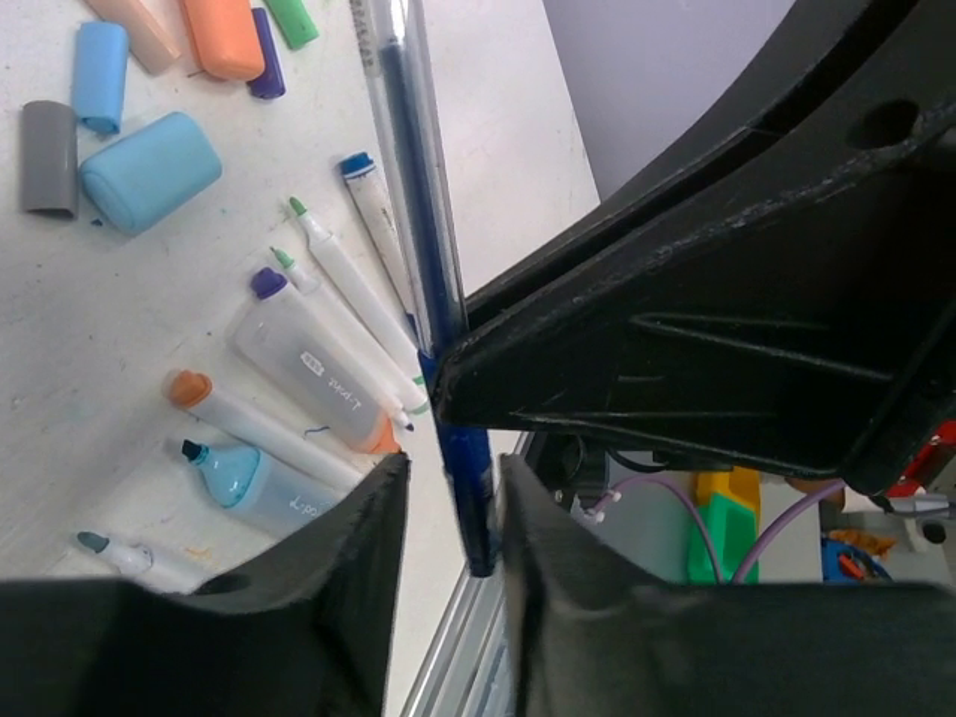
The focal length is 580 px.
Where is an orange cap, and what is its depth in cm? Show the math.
Location: (190, 387)
Edge pixels: (174, 404), (203, 374)
Size in pixels = sqrt((203 - 174)**2 + (404 - 374)**2) = 42 px
Physical size ~ 1.3 cm
Distance = focal length * physical size / size in pixels = 580 * 1.3 / 42 = 18.0 cm
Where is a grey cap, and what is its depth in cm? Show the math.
Location: (48, 133)
Edge pixels: (50, 102), (50, 215)
Size in pixels = 215 - 102 = 113 px
Physical size ~ 3.1 cm
Distance = focal length * physical size / size in pixels = 580 * 3.1 / 113 = 15.9 cm
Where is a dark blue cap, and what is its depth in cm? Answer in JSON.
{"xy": [266, 283], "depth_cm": 21.9}
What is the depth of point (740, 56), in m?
0.53
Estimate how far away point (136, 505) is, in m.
0.18
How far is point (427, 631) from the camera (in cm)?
30.1
